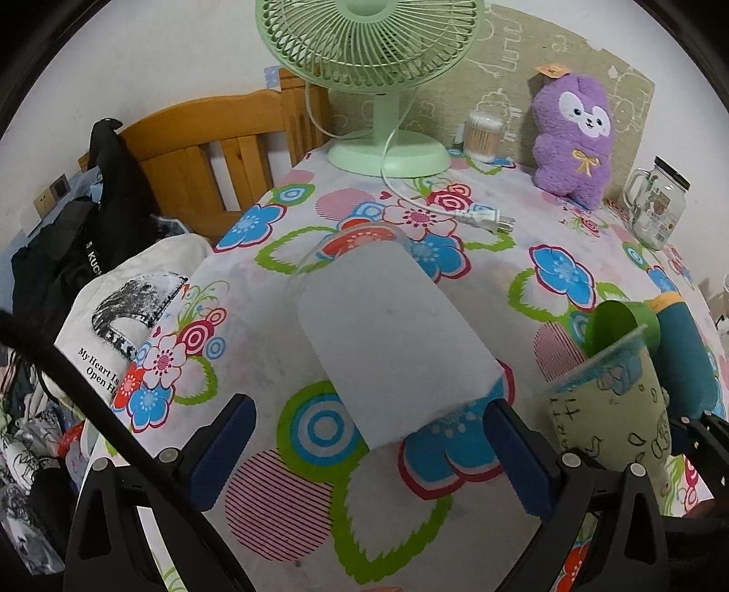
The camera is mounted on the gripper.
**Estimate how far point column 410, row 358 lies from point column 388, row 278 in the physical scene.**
Straight line: 3.4 cm.

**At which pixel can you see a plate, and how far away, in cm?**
No plate in view, so I can't say.

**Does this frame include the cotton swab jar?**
Yes

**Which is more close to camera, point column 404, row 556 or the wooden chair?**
Point column 404, row 556, it seems.

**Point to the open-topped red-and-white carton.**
I don't see an open-topped red-and-white carton.

